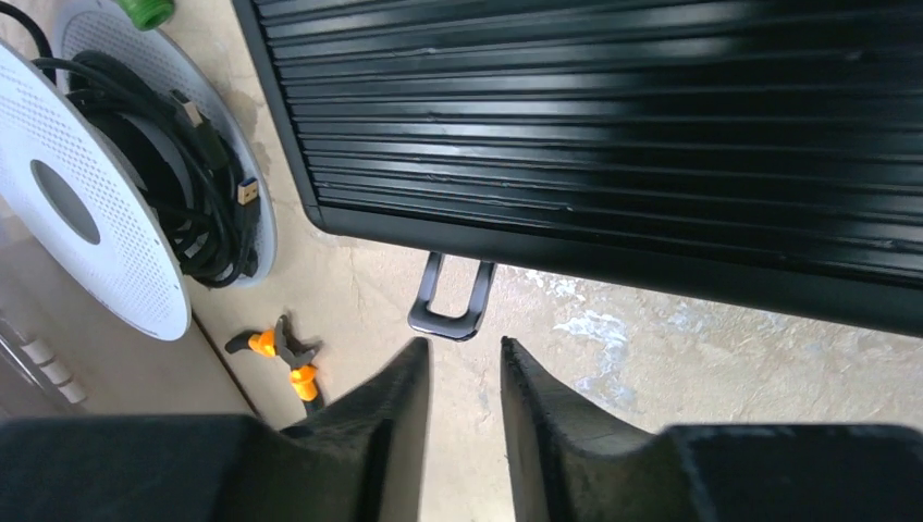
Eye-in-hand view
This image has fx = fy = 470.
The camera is 0.156 metres above the table.
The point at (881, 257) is 0.065 metres above the table.
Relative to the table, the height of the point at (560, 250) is 0.065 metres.
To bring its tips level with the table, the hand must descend 0.068 metres.
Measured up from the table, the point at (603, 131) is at 0.065 metres.
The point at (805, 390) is 0.000 metres above the table.
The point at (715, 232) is 0.065 metres above the table.
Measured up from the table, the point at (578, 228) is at 0.065 metres.
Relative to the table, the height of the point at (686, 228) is 0.065 metres.
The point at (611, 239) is 0.065 metres above the table.
